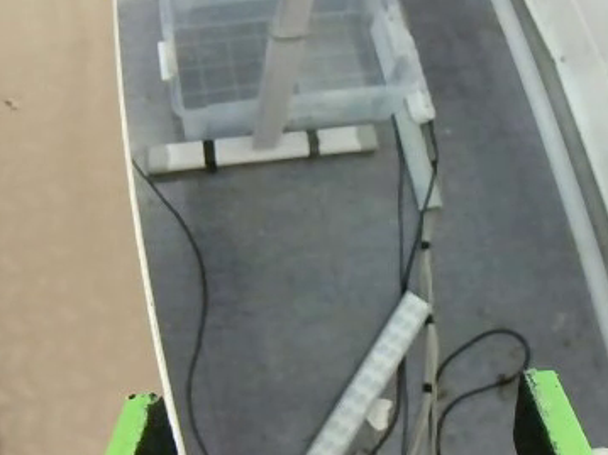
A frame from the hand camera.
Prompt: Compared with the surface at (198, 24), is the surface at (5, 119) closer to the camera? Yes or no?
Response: Yes

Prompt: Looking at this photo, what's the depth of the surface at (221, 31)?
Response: 1.40 m

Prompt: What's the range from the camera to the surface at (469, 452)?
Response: 1.19 m

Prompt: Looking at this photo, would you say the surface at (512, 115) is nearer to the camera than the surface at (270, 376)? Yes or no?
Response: No

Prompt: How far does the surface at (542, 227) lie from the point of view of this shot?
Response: 1.38 m

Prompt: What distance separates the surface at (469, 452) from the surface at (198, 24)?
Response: 1.13 m

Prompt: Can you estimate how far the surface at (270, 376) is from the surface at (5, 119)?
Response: 0.92 m

